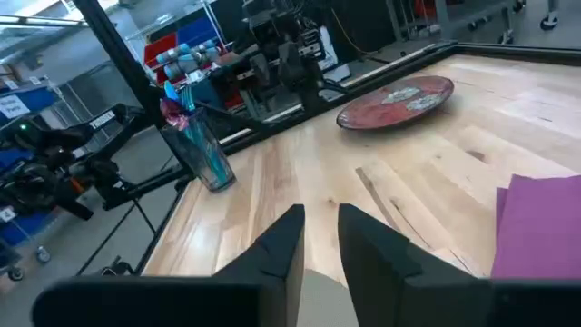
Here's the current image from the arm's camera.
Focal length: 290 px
left/right distance from the fingertips to the purple cloth napkin @ <539, 217>
I need it in millimeters. Just the number. Use signs: + is right.
+188
So how far away from us is the purple cloth napkin @ <539, 217> in this picture, in millimeters? Just the number.
233
